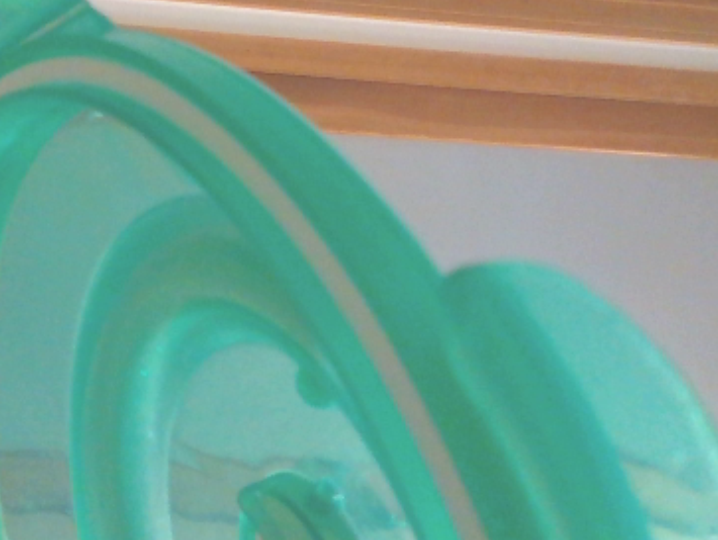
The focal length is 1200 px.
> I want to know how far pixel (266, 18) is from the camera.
I'd estimate 2.28 m.
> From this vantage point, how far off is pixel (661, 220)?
Approximately 2.57 m.
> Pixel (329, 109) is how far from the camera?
Its depth is about 2.46 m.
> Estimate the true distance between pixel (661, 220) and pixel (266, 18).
Around 0.94 m, point to point.
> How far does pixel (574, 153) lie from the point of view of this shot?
Depth: 2.53 m.
